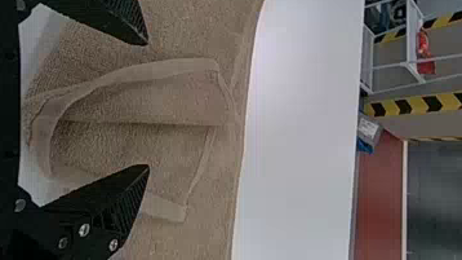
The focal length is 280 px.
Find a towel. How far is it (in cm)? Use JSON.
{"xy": [129, 105], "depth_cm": 23.8}
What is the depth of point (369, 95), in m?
2.273
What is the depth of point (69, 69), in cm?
22.1
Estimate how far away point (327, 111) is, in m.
0.471
